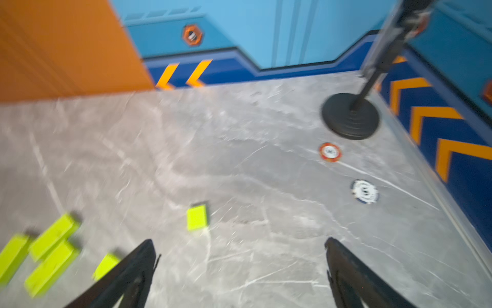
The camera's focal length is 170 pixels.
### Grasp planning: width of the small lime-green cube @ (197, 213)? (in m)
0.032 m.

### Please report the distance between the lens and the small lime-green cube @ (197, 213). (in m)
0.281 m.

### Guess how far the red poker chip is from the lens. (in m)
0.339 m.

